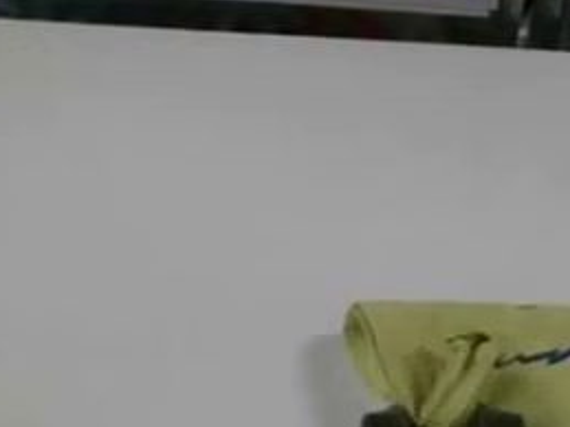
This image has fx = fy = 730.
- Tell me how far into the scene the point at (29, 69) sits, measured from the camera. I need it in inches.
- Its depth is about 19.5 in.
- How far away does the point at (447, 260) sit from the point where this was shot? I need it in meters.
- Looks like 0.321 m.
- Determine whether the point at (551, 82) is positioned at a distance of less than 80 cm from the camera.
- Yep
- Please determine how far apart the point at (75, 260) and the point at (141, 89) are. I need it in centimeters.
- Best guess: 18.5 cm.
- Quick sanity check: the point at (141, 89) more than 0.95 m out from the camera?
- Nope
